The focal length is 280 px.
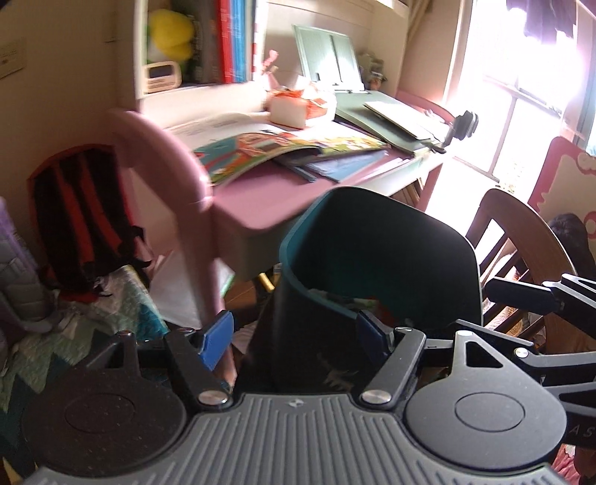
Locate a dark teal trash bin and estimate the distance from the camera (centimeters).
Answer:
[376,261], 43.1 centimeters

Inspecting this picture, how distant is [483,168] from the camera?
7.577 ft

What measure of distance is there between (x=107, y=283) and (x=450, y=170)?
291.9 centimetres

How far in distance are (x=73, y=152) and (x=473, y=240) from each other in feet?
3.16

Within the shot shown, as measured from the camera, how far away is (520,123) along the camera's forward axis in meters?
1.82

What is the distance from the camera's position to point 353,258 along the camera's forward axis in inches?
17.21

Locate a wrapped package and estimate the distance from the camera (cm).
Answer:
[294, 106], 49.3 cm

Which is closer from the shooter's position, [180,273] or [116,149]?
[116,149]

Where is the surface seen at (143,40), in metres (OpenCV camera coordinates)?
(-0.287, -0.394, 0.358)

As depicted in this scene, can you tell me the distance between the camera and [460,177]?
2.43 metres

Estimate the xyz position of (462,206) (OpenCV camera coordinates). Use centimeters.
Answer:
(141.6, -36.3, 205.5)

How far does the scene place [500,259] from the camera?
49.5cm

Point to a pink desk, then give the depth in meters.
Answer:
(253, 202), 0.339 meters

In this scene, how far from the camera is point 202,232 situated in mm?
346

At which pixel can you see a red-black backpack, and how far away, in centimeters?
(74, 216), 52.4 centimeters

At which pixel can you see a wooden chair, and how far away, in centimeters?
(521, 239), 39.7 centimeters

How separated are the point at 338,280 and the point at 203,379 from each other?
397 millimetres

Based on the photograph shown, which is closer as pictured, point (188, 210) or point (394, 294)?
point (188, 210)

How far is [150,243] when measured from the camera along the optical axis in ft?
2.60

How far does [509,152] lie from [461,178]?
0.62 meters

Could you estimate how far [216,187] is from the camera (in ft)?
1.08
